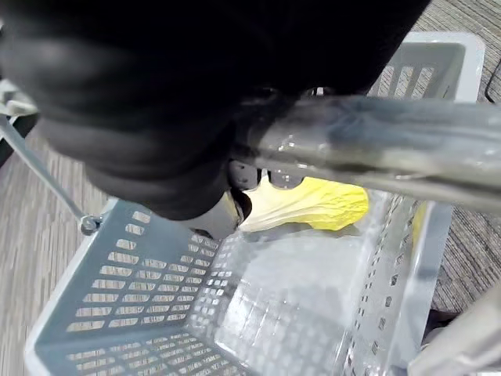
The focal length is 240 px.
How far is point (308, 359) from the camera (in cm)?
29.3
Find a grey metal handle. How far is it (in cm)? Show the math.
Position in the image: (375, 149)
Opposite edges: (365, 187), (382, 98)
Size in pixels = sqrt((382 - 365)^2 + (187 - 98)^2) = 91 px
Physical size ≈ 2.3 cm
Distance = focal length * physical size / size in pixels = 240 * 2.3 / 91 = 6.1 cm
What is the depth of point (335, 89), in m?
0.075
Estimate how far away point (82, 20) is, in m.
0.037
